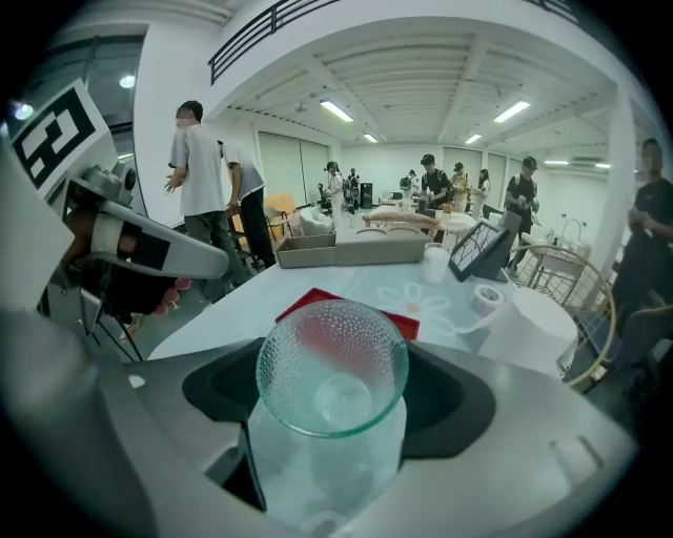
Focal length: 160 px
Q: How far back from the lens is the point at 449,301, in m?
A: Along the camera's viewing axis, the point at 449,301 is 0.257 meters out.
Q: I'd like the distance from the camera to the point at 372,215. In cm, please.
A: The point at 372,215 appears at a camera distance of 80.0 centimeters.
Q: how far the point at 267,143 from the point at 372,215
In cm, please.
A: The real-world distance between the point at 267,143 and the point at 372,215 is approximately 393.6 centimeters.
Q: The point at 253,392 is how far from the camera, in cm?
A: The camera sees the point at 253,392 at a depth of 6.1 centimeters.
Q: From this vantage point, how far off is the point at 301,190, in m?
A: The point at 301,190 has a depth from the camera of 4.460 meters.
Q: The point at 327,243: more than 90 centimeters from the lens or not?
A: no
